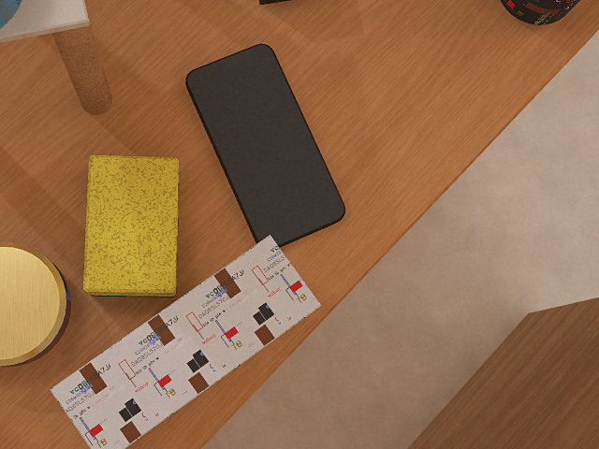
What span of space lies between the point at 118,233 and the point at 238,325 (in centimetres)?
11.6

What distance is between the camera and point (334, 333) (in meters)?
1.56

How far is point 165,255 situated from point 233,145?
103 millimetres

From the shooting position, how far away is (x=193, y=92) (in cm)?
72.0

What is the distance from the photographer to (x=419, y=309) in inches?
62.28

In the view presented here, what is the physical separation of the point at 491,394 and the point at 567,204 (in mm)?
423

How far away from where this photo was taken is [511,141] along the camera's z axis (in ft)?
5.40

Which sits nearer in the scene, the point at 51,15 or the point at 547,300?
the point at 51,15

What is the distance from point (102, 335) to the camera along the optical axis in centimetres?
69.1

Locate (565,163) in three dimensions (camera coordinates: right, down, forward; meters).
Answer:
(0.457, -0.105, 1.651)

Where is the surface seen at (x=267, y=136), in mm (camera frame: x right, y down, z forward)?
(-24, -66, 720)

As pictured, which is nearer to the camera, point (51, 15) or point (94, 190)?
point (51, 15)

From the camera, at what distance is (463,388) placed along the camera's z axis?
1.55m

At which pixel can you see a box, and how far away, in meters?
(185, 348), 0.613 meters

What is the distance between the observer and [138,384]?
0.61 meters

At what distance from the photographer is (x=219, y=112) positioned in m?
0.72

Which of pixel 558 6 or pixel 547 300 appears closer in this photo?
pixel 558 6

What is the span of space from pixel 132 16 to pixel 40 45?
0.237 feet

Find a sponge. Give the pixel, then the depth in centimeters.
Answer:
(132,226), 67.0 centimeters
